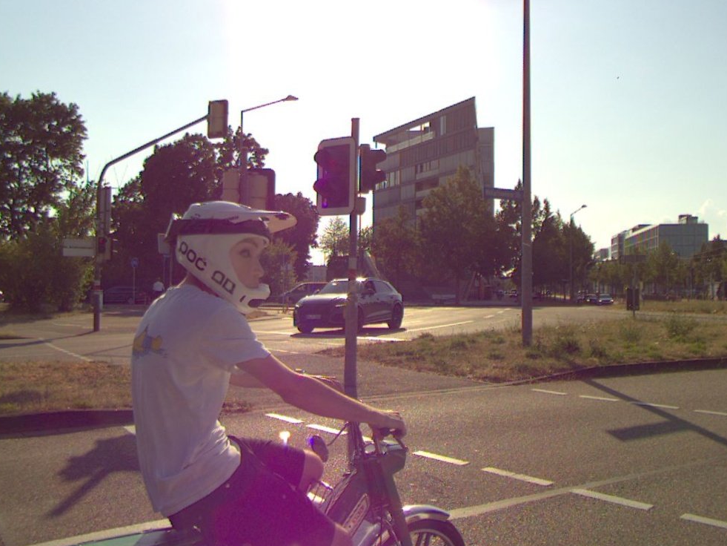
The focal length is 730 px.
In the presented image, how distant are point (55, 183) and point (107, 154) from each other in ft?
172

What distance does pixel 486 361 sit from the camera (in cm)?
1122

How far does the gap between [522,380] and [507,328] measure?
629 cm

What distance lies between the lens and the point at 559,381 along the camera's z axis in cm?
1011

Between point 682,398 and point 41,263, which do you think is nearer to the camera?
point 682,398

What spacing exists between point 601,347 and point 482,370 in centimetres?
269

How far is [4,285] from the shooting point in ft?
104

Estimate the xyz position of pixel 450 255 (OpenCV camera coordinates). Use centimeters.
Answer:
(813, -164, 7013)

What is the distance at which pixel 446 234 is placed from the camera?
6943cm

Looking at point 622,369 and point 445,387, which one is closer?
point 445,387

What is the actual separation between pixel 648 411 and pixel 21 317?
2371cm

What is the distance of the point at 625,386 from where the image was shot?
9.82m

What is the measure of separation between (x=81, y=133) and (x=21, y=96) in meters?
6.53

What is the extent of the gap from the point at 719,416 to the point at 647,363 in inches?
175

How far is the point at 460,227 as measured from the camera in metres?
70.2

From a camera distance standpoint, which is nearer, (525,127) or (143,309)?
(143,309)

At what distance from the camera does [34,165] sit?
2605 inches

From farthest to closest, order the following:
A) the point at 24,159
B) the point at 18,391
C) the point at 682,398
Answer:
the point at 24,159 → the point at 682,398 → the point at 18,391

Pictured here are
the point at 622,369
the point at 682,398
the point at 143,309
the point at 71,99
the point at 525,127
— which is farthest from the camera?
the point at 71,99

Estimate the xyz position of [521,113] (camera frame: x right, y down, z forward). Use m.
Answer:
(3.06, -3.00, 14.49)

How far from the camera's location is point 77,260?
32.3 metres

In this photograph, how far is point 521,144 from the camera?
569 inches

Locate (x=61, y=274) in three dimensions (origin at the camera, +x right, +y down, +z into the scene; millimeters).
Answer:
(-13686, 59, 32170)
